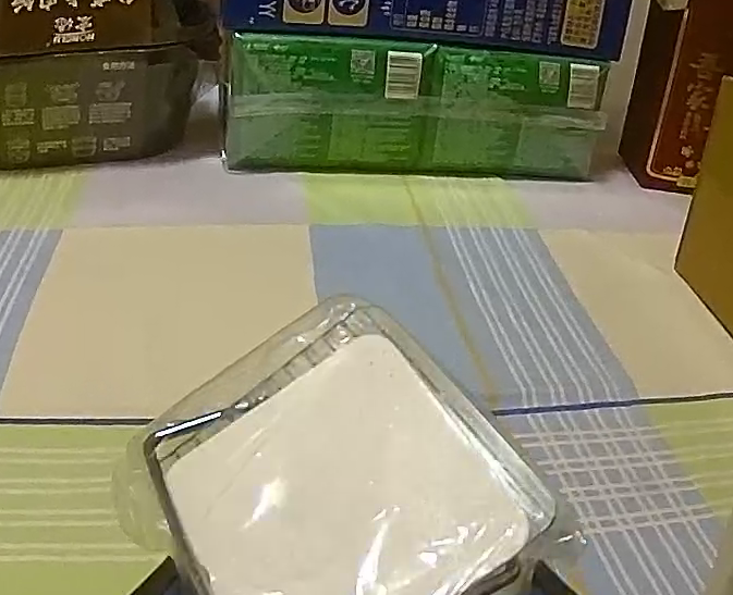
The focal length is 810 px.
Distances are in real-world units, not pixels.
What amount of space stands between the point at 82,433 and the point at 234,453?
0.545 feet

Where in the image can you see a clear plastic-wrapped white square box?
(349, 524)

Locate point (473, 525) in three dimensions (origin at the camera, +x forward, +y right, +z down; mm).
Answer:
(134, 18, 38)

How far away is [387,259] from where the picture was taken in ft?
1.403

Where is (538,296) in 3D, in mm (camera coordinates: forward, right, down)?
(416, 88, -1)

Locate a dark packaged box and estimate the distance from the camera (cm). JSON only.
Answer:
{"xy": [65, 35], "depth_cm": 42.2}

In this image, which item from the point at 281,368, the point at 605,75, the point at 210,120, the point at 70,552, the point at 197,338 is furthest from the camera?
the point at 210,120

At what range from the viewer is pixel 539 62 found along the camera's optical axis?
1.637ft

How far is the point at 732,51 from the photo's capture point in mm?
497

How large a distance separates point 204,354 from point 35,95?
0.690ft

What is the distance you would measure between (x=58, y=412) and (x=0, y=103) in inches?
8.87

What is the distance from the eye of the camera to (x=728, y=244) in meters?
0.405

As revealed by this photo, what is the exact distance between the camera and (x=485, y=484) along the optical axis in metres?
0.139

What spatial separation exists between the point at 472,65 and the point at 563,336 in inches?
7.68

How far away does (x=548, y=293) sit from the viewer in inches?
16.52

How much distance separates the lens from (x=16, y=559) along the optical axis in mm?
237

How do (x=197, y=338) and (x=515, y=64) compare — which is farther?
(x=515, y=64)

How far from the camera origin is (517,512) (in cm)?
13.5

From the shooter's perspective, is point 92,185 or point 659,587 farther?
point 92,185
